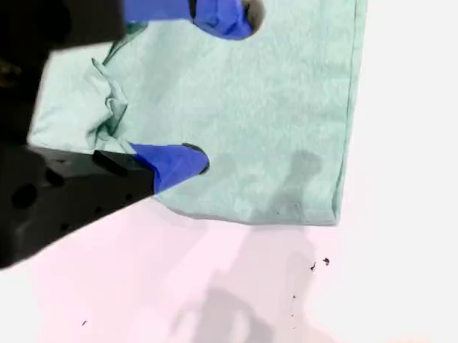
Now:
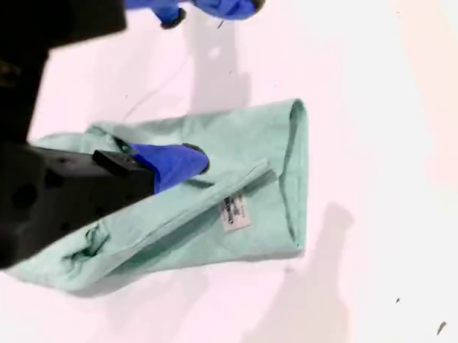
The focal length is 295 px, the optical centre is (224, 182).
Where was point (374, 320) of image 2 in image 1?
[417, 243]
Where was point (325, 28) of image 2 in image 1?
out of view
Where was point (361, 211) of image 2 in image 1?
[431, 114]
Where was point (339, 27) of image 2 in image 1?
out of view
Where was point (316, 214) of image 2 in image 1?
[368, 116]
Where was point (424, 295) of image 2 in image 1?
out of view
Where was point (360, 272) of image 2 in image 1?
[413, 187]
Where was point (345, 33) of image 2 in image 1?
out of view
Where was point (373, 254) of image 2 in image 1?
[435, 166]
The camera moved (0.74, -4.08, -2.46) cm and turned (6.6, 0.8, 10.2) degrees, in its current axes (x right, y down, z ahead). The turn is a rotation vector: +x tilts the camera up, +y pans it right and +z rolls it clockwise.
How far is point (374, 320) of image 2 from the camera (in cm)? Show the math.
Match in image 1: (417, 243)
Lens distortion: small
Without the rotation = (417, 243) rotated by (-6.6, -0.8, -10.2) degrees = (427, 243)
Shift in y = 243 − 320 = -77 px
Pixels from centre = 243 − 182 = 61 px
Depth = (focal length × move down − pixels from centre × move ahead) ÷ shift = (295 × (-4.08) − 61 × (-2.46)) ÷ (-77) = (-1203.6 − (-150.06)) ÷ (-77) = -1053.54 ÷ (-77) = 13.7 cm
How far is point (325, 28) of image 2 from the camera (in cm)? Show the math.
Match in image 1: out of view, so can't triangulate
Estimated depth ≈ 16.4 cm
